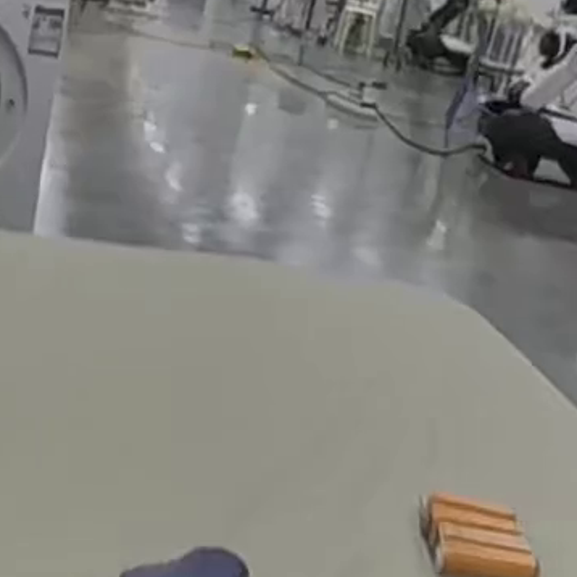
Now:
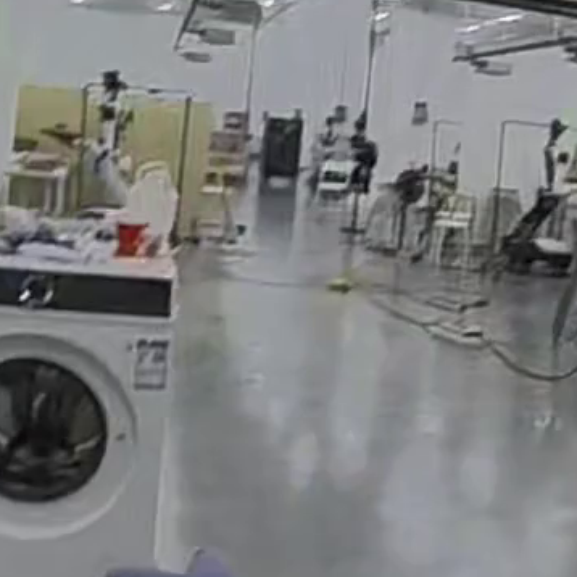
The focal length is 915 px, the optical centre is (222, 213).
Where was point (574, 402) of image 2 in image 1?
[460, 177]
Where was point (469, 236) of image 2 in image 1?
[377, 27]
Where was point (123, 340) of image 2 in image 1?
[21, 5]
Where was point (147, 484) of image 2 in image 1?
[33, 150]
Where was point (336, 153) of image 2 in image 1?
out of view
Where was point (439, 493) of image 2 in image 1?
[316, 228]
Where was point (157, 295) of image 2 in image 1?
out of view
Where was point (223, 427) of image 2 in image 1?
[112, 153]
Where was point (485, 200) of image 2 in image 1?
out of view
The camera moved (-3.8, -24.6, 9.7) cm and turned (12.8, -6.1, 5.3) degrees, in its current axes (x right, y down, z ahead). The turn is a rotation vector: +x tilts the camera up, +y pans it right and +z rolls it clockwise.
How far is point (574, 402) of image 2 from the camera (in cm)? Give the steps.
Match in image 1: (460, 177)
Lens distortion: too large to triangulate
Estimated depth ≈ 426.5 cm
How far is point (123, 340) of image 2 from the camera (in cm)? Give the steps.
Match in image 1: (21, 5)
Lens distortion: too large to triangulate
Estimated depth ≈ 195.2 cm
